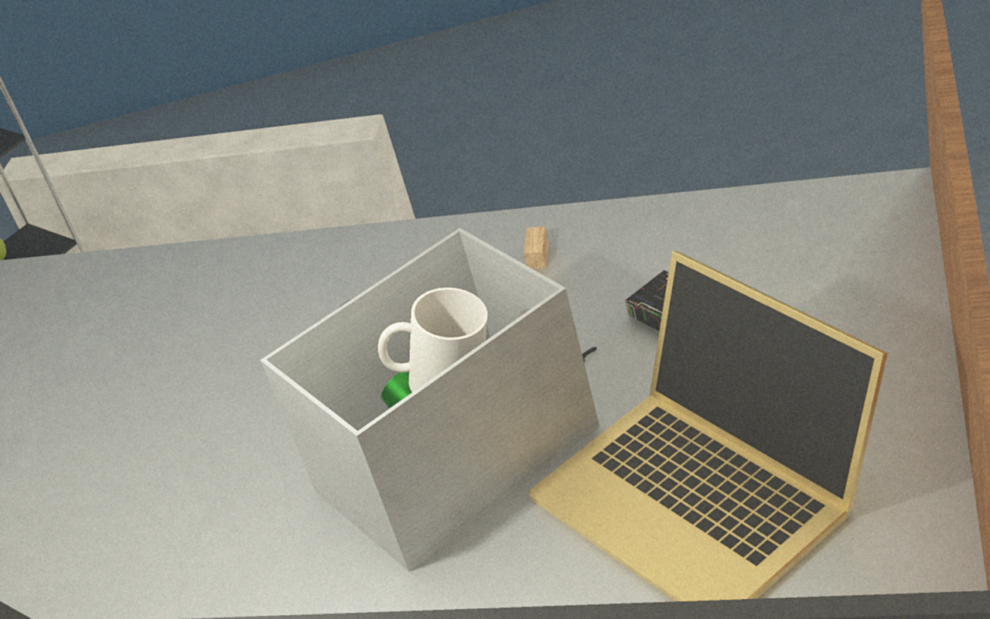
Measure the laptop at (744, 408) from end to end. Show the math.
Actual size ≈ 33.9 cm
Edges: (643, 579), (803, 312)
Size in pixels = √((803 - 643)² + (579 - 312)²) = 311 px
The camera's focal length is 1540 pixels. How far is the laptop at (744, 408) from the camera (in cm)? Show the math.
Distance from the camera = focal length · actual size / size in pixels = 1540 · 33.9 / 311 = 167.9 cm
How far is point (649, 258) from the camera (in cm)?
211.7
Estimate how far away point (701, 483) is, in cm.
175.5
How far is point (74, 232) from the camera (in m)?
2.947
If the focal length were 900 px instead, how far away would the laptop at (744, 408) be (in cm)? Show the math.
Distance from the camera = focal length · actual size / size in pixels = 900 · 33.9 / 311 = 98.1 cm
